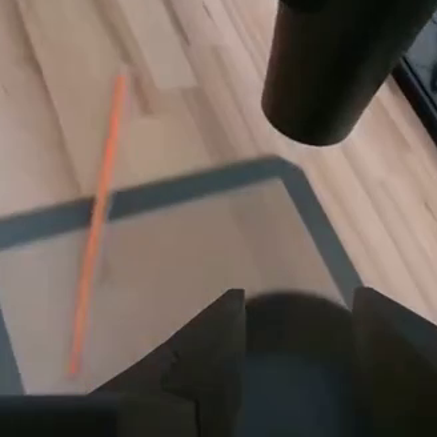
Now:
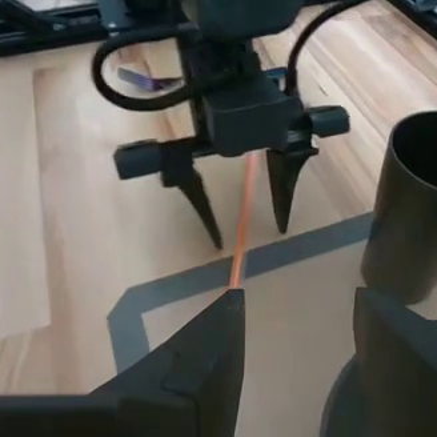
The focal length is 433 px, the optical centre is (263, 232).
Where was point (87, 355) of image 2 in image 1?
out of view
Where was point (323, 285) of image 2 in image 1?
[187, 234]
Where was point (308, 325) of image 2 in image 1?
[170, 274]
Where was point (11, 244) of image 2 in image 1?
out of view
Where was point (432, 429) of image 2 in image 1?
on the gripper
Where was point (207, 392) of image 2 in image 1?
on the gripper
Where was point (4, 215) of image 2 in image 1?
out of view
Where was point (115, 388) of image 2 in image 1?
on the gripper
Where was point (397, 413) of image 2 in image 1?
on the gripper
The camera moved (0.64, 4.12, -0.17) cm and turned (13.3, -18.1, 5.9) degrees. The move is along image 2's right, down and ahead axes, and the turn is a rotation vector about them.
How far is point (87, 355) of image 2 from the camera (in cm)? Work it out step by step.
Match in image 1: out of view, so can't triangulate
Depth by eye: about 30.5 cm
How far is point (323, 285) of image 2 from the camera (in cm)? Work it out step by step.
Match in image 1: (187, 234)
Lens distortion: small
Without the rotation = (187, 234) rotated by (-13.3, 18.1, -5.9) degrees = (331, 338)
Parallax in y = 338 - 285 = 53 px
Pixels from centre = 338 - 232 = 106 px
Depth = (focal length * move down - pixels from centre * move ahead) / parallax = (433 * 4.12 - 106 * (-0.17)) / 53 = (1783.96 - (-18.02)) / 53 = 1801.98 / 53 = 34.0 cm
